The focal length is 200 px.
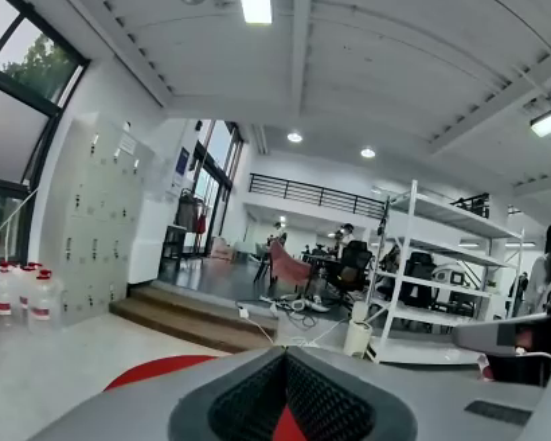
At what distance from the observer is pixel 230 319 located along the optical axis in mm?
1925

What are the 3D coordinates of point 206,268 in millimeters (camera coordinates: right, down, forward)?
(-1430, 958, 3969)

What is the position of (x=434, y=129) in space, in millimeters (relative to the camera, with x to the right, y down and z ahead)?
(1974, -1212, 2104)

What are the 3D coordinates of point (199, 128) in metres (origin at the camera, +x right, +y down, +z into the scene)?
(-1.489, -1.850, 3.813)

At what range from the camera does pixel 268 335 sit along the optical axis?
187.9cm

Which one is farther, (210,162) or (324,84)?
(210,162)

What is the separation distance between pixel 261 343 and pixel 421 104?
3032 mm

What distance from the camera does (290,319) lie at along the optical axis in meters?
2.193

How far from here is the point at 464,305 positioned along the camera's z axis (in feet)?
7.464

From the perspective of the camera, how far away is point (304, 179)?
17.882 feet

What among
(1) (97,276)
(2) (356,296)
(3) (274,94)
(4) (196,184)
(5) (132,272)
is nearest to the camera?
(1) (97,276)

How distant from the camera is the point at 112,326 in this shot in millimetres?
1435

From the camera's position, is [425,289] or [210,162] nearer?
[425,289]

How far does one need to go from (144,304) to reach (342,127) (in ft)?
10.401

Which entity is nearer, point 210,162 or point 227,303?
point 227,303

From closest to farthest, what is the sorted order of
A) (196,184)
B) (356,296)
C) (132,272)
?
(132,272) → (356,296) → (196,184)

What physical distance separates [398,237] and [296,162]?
4.053 meters

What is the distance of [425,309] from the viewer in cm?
197.3

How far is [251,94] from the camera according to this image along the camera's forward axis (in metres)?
2.475

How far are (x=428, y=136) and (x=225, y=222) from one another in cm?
490.4

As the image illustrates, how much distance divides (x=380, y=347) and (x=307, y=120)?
274.8 centimetres

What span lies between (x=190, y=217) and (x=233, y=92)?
7.580 ft

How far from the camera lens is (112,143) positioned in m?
1.542
